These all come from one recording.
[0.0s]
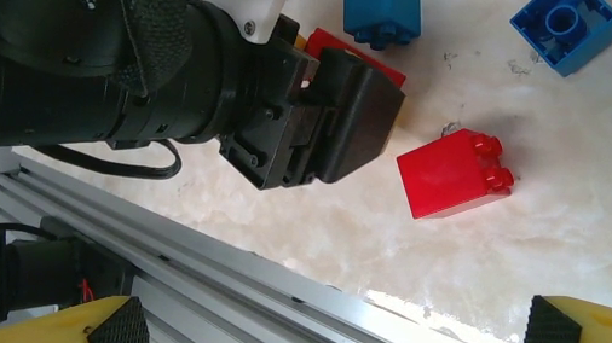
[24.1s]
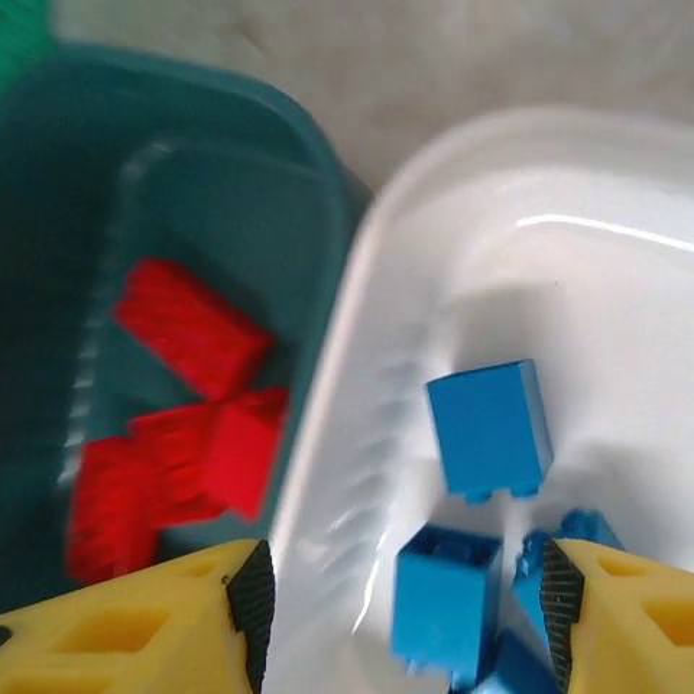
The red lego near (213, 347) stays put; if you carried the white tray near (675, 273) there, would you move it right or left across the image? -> left
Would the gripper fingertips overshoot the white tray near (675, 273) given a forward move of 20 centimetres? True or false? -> True.
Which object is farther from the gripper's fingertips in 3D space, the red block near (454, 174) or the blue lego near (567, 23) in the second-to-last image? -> blue lego
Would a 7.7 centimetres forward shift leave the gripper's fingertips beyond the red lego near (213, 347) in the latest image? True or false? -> False.
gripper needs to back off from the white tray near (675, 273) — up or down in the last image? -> down
